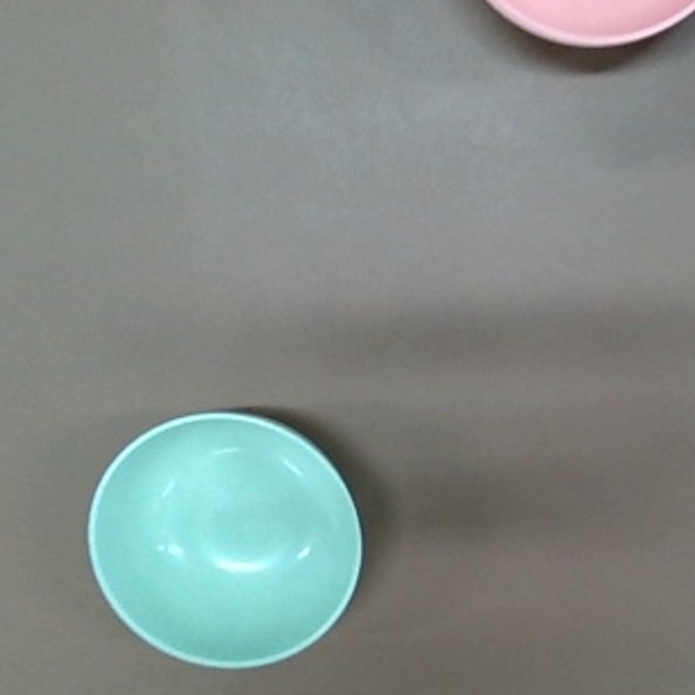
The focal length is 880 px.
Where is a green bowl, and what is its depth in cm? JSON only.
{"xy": [223, 521], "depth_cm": 48.1}
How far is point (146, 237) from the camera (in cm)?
45.1
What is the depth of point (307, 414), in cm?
47.5
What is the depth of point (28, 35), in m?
0.428
